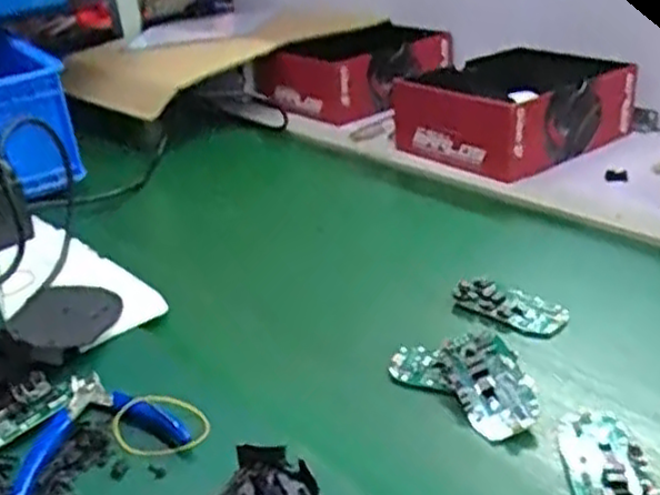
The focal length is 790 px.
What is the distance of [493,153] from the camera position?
2.850ft

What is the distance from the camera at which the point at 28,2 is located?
90.7cm

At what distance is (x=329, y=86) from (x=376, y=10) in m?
0.278

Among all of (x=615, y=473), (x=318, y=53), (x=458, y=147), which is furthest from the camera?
(x=318, y=53)

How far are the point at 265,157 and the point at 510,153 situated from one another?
37.0cm

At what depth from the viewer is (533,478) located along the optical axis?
469 mm

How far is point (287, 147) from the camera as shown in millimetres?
1090

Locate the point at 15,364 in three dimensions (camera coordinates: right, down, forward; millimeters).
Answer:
(-238, 89, 598)

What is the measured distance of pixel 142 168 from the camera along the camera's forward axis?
98.2cm

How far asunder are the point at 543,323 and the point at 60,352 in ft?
1.230

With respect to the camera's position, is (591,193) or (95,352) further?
(591,193)

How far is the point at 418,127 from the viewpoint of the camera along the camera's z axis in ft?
3.097

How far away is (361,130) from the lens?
104.7cm

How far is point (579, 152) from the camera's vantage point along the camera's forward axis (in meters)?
0.910

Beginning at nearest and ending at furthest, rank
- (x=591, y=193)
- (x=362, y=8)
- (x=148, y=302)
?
(x=148, y=302) < (x=591, y=193) < (x=362, y=8)

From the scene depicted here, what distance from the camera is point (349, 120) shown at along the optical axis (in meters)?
1.124

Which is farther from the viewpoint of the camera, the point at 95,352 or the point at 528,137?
the point at 528,137

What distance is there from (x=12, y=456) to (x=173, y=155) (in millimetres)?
564

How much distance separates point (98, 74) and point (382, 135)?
1.575 feet

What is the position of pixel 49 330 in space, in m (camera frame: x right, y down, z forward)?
(-0.224, 0.066, 0.631)

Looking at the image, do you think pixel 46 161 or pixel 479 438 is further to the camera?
pixel 46 161

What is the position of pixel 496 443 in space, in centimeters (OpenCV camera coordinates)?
(10.6, 12.5, 49.8)

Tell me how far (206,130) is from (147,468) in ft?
2.132
